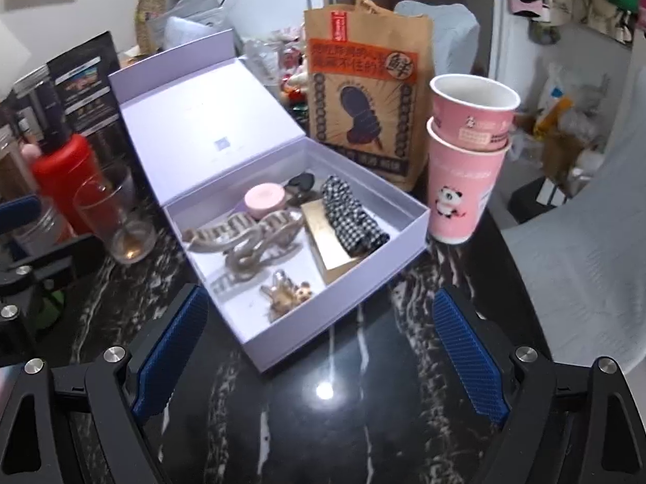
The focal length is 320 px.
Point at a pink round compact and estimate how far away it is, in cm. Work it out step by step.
Position in the image: (265, 198)
Edge pixels: (247, 208), (283, 189)
Size in pixels = sqrt((283 - 247)^2 + (208 - 189)^2) = 41 px
Actual size: about 4.9 cm
Depth = focal length * actual size / size in pixels = 320 * 4.9 / 41 = 38.2 cm
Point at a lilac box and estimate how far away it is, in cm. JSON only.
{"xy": [210, 135], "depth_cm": 41.6}
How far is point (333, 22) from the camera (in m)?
0.327
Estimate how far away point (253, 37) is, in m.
1.000
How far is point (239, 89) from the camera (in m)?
0.470
